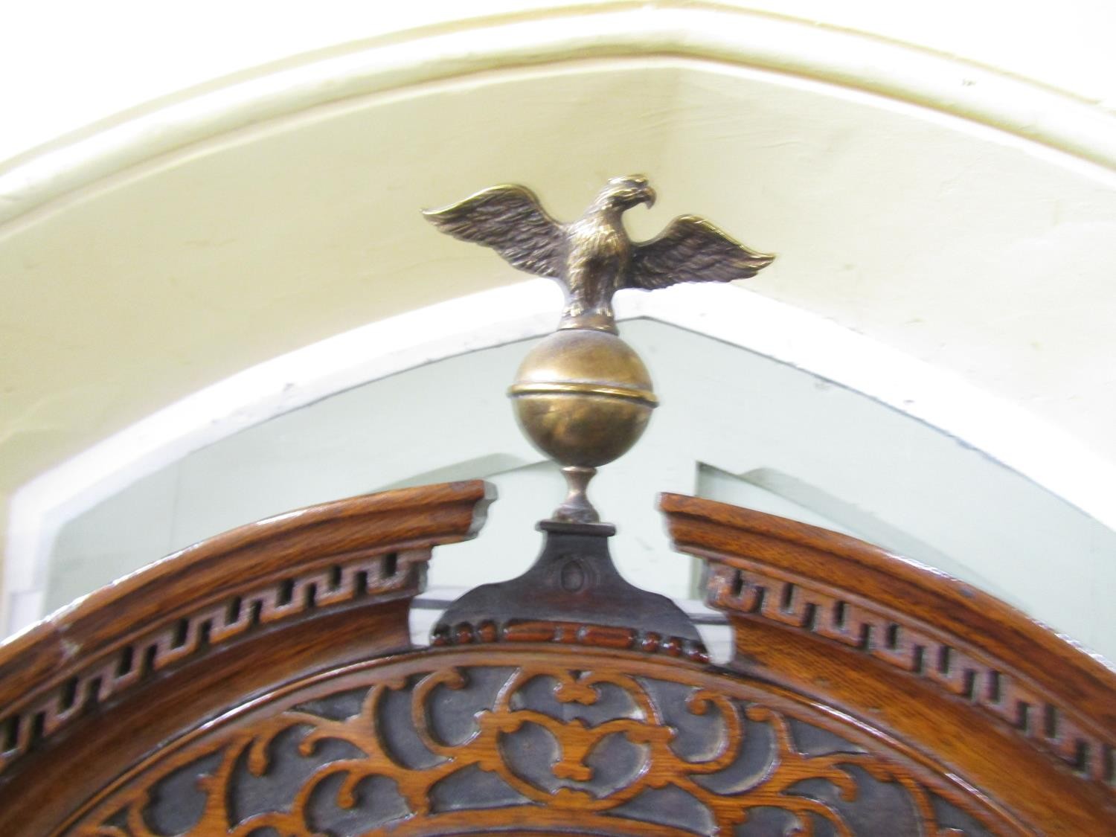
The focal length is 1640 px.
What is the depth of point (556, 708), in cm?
53.5
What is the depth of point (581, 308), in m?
0.57
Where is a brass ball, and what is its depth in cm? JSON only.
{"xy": [582, 396], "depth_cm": 53.3}
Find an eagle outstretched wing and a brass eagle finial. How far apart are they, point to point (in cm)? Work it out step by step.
Eagle outstretched wing: at (508, 228), depth ~ 58.6 cm
Brass eagle finial: at (597, 248), depth ~ 56.0 cm
Difference across the image ~ 3.3 cm
Depth difference = 58.6 - 56.0 = 2.6 cm
Distance = sqrt(difference across the image**2 + depth difference**2) = sqrt(3.3**2 + 2.6**2) = 4.2 cm
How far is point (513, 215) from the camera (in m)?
0.58
